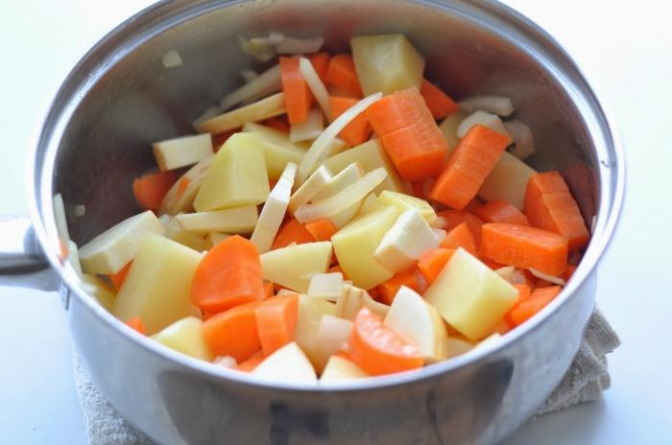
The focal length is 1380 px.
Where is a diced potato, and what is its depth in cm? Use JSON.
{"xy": [157, 284], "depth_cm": 44.4}
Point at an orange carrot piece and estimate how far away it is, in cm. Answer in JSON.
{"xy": [524, 247], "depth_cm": 45.3}
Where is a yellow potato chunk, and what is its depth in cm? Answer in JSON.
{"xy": [235, 175], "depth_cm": 47.4}
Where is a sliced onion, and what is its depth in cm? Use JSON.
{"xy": [341, 198], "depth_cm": 46.5}
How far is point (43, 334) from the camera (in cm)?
49.4
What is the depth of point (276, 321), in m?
0.42
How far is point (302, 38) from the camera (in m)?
0.51
